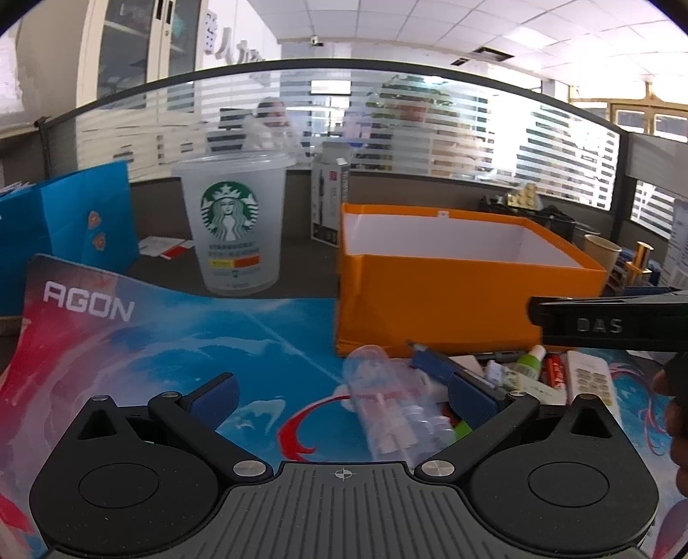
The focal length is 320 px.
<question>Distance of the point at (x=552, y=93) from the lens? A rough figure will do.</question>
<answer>Approximately 3.76 m.</answer>
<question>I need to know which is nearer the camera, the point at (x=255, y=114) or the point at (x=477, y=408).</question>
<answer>The point at (x=477, y=408) is nearer the lens.</answer>
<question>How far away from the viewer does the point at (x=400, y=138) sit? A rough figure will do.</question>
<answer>Depth: 0.53 m.</answer>
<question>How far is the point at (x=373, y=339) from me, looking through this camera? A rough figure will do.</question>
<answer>That's 0.29 m.</answer>
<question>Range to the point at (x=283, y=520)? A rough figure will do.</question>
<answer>The depth is 0.05 m.</answer>
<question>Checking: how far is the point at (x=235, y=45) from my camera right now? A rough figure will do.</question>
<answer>The point at (x=235, y=45) sits about 2.23 m away.</answer>
